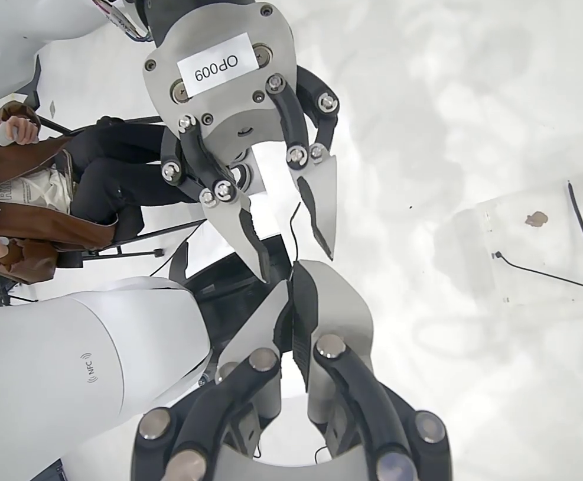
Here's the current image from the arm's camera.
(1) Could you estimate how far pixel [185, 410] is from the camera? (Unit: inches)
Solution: 2.9
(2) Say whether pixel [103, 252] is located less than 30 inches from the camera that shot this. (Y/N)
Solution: N
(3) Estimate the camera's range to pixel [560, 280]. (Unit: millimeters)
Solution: 196
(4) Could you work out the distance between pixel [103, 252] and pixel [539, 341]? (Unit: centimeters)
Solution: 136.3
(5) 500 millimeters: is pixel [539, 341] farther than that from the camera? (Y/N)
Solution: N
